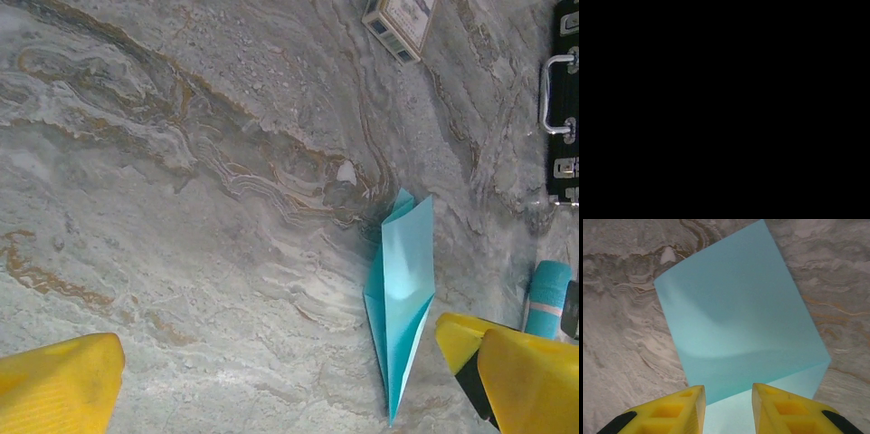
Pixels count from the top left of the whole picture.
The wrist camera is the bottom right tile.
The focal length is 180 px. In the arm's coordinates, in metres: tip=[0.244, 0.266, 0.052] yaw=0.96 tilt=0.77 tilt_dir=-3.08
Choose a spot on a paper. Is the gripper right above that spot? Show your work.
Paper: pixel (740, 322)
Going straight down, the gripper lands at: (754, 382)
Gap right in the picture ≈ -0.008 m
Gap up in the picture ≈ 0.043 m
Picture right, in the arm's axes = (cos(yaw), sin(yaw)) = (cos(0.96), sin(0.96)) = (0.574, 0.819)
Picture up, in the arm's axes = (-sin(yaw), cos(yaw)) = (-0.819, 0.574)
Move = gap right · picture right + gap up · picture up = -0.008 · (0.574, 0.819) + 0.043 · (-0.819, 0.574) = (-0.040, 0.018) m
Goal = tip + move = (0.244, 0.266) + (-0.040, 0.018) = (0.204, 0.284) m
Distance to move = √((-0.040)² + 0.018²) = 0.044 m
Lined up (within 0.02 m)? 0.044 ≥ 0.02, so no
